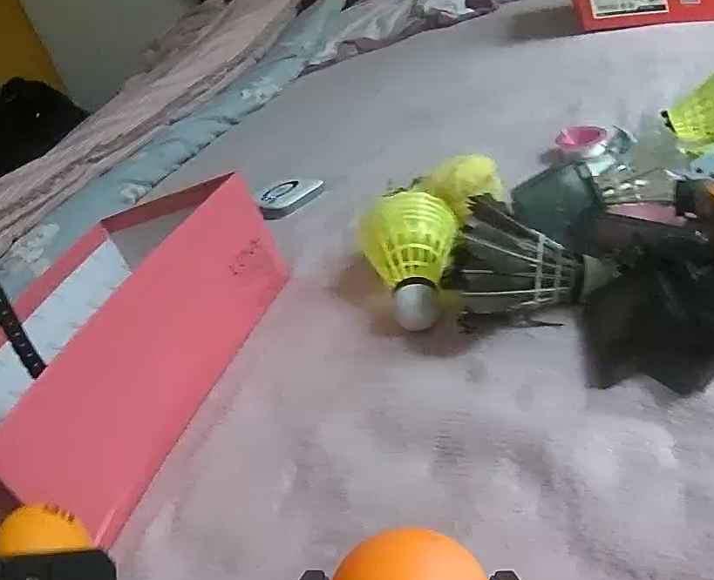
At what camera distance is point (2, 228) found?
0.99m

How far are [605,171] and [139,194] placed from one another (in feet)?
3.24

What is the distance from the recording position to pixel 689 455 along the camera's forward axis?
222 millimetres

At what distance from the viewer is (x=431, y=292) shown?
1.209 ft

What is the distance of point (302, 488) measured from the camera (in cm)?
29.6

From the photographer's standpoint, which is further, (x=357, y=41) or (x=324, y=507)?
(x=357, y=41)

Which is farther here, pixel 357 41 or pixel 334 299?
pixel 357 41

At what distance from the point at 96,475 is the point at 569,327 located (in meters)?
0.26

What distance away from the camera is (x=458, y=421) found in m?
0.29

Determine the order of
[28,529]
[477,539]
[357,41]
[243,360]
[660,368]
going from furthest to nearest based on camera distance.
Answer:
[357,41], [243,360], [660,368], [477,539], [28,529]

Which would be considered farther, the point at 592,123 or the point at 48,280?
the point at 592,123

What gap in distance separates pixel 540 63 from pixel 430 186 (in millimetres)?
532

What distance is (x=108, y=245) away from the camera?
22.01 inches

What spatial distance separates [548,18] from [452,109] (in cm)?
50.4

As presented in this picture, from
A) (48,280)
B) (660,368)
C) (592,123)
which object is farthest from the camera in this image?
(592,123)

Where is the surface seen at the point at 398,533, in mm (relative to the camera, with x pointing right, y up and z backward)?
(8, -51, -129)

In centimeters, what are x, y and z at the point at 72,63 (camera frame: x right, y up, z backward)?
(-131.8, 111.6, -270.8)

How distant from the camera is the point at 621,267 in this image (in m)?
0.32

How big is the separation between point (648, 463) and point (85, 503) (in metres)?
0.28

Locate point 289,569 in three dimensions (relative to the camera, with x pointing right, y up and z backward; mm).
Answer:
(-30, -117, -256)

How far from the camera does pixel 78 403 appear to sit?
324 millimetres

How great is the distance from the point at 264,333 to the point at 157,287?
91 mm

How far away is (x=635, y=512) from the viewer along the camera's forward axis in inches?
8.33
